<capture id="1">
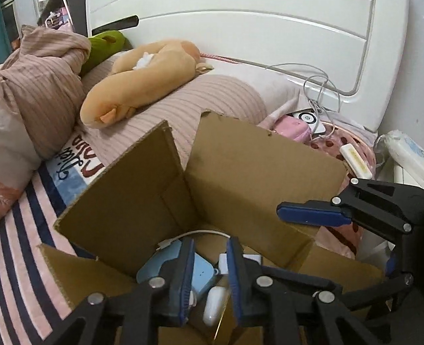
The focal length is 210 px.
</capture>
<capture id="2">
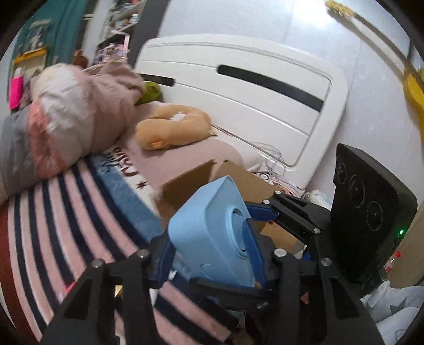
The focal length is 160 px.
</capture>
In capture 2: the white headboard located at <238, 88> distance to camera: 66.3 centimeters
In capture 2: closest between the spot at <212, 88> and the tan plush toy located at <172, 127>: the tan plush toy located at <172, 127>
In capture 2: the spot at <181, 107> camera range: 67.3 centimeters
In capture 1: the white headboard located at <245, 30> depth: 46.0 centimeters
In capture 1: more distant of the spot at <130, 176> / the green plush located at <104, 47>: the green plush located at <104, 47>
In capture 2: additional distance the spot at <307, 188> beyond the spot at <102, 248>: 41.8 centimeters
